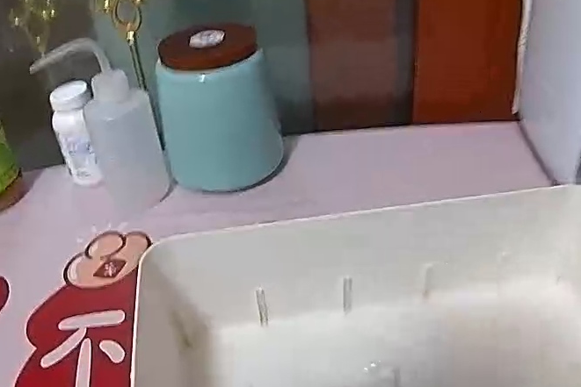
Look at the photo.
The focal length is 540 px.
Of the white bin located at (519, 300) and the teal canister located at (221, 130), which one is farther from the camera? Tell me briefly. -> The teal canister, I'd say.
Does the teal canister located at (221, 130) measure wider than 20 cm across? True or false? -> false
